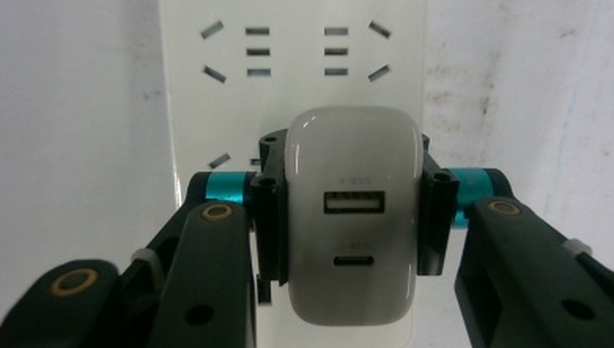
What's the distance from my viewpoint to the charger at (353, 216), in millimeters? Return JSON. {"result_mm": 90}
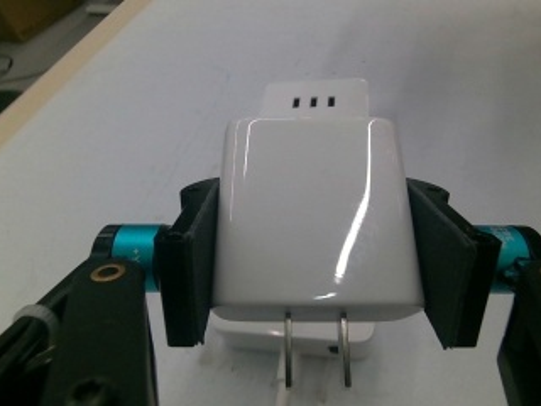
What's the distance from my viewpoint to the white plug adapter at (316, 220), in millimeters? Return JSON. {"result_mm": 92}
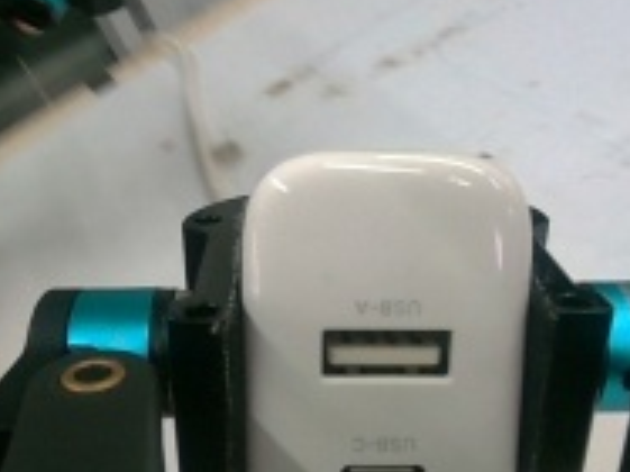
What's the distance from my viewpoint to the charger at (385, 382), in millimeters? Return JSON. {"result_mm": 89}
